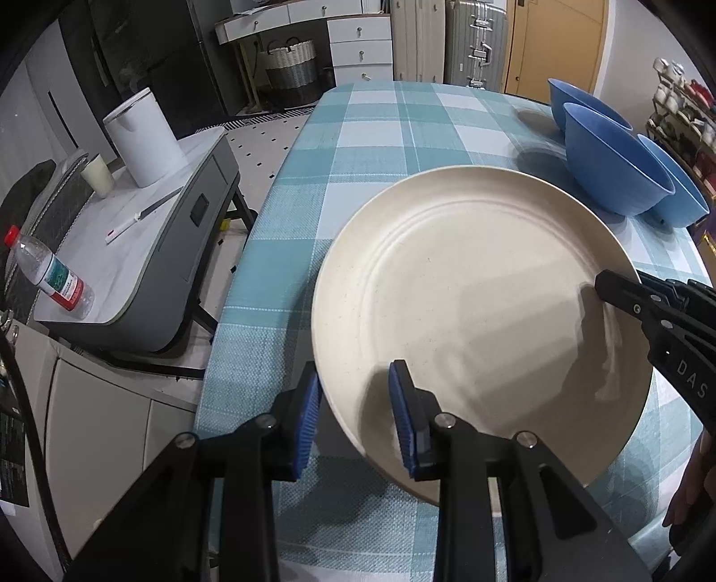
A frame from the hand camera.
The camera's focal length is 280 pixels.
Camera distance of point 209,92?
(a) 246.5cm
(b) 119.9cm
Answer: (b)
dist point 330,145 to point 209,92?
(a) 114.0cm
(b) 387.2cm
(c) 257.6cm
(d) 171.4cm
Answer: (d)
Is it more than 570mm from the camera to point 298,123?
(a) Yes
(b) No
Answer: (a)
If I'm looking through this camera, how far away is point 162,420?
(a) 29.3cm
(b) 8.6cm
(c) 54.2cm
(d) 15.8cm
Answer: (a)
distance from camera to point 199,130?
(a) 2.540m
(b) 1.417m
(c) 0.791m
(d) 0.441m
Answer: (b)
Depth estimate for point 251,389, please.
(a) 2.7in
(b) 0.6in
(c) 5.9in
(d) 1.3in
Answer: (c)
